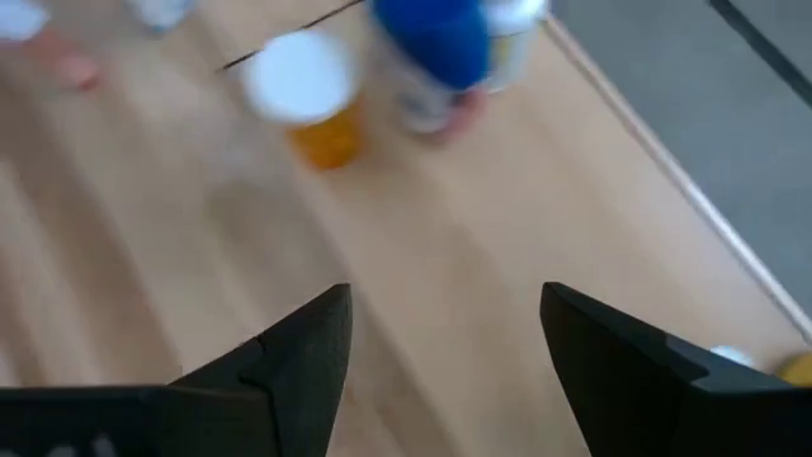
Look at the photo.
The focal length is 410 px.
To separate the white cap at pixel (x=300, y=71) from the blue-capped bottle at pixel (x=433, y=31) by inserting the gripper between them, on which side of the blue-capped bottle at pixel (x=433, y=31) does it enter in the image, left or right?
left
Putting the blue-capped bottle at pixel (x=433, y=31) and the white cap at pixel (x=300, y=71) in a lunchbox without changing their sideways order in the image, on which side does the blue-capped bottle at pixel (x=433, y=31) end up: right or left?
right
